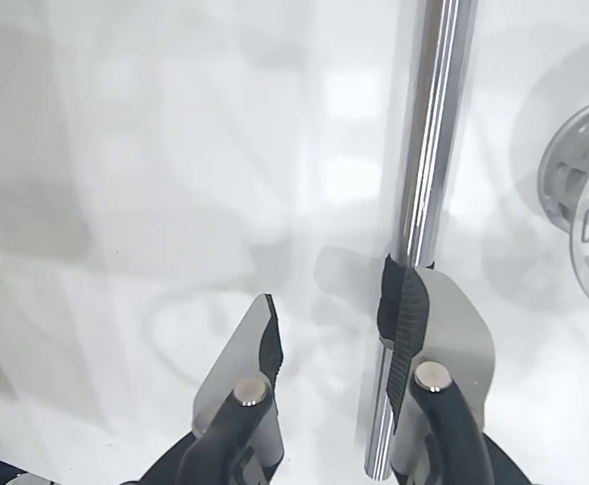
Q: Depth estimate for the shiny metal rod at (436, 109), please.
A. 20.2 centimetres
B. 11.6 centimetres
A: B
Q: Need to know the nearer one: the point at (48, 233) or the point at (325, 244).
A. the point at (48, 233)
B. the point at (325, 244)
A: B
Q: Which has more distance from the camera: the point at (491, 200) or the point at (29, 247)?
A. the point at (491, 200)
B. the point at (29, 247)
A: B
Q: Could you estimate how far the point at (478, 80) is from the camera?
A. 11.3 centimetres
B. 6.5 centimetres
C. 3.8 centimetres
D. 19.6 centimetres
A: A
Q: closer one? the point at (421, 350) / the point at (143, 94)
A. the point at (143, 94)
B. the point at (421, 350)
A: B
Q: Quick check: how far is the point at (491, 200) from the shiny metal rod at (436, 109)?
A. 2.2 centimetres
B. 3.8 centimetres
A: B
